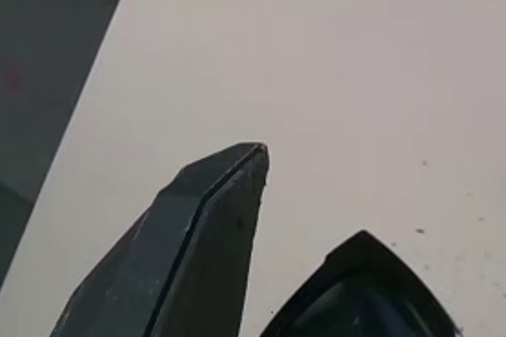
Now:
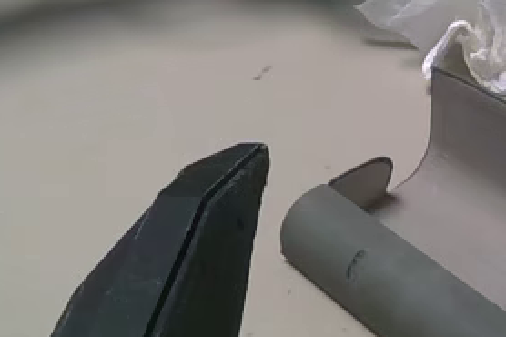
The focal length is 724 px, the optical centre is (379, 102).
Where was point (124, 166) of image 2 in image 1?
[375, 47]
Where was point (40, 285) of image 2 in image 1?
[296, 131]
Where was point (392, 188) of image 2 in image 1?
out of view
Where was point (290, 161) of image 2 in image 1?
out of view
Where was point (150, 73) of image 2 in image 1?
out of view
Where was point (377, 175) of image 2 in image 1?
out of view
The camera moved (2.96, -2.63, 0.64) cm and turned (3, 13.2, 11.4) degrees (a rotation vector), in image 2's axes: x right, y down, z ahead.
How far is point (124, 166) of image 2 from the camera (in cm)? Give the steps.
In image 1: (375, 47)
Lens distortion: small
Without the rotation = (375, 47) rotated by (-3, -13.2, -11.4) degrees = (199, 103)
Parallax in x = 199 - 124 = 75 px
Pixels from centre = 199 - 379 = -180 px
Depth = (focal length * move right - pixels from centre * move ahead) / parallax = (724 * 2.96 - (-180) * 0.64) / 75 = (2143.04 - (-115.2)) / 75 = 2258.24 / 75 = 30.1 cm
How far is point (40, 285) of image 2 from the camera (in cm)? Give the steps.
In image 1: (296, 131)
Lens distortion: small
Without the rotation = (296, 131) rotated by (-3, -13.2, -11.4) degrees = (132, 206)
Parallax in x = 132 - 40 = 92 px
Pixels from centre = 132 - 379 = -247 px
Depth = (focal length * move right - pixels from centre * move ahead) / parallax = (724 * 2.96 - (-247) * 0.64) / 92 = (2143.04 - (-158.08)) / 92 = 2301.12 / 92 = 25.0 cm
